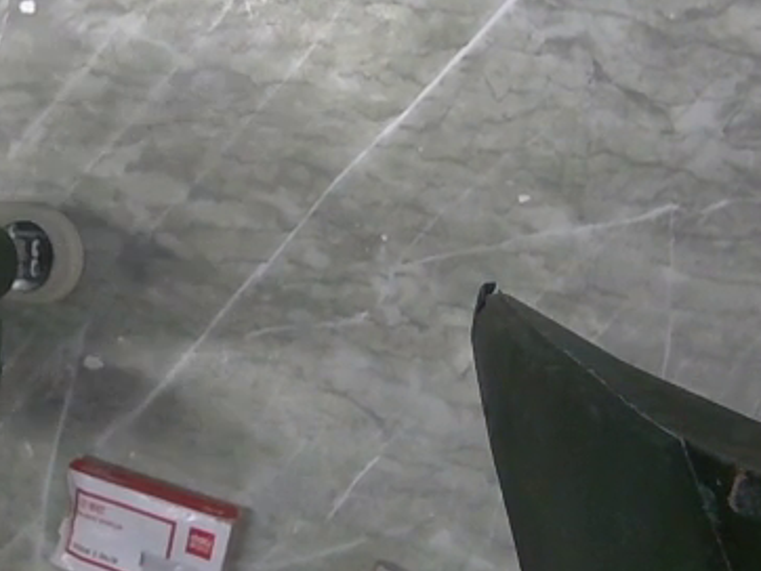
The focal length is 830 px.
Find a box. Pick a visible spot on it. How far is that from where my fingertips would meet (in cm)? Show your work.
Where the fingertips would meet: at (235, 308), depth ≈ 14.9 cm
Box: at (146, 536), depth ≈ 30.4 cm
Ahead = object depth − fingertip depth = 30.4 − 14.9 = 15.5 cm
Right of the fingertips ≈ -3.9 cm
Down from the fingertips ≈ 10.3 cm
Total distance = √(ahead² + right² + down²) = √(15.5² + (-3.9)² + 10.3²) = 19.0 cm
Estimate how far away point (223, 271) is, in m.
0.305
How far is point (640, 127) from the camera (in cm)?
26.4
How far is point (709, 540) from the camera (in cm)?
7.0
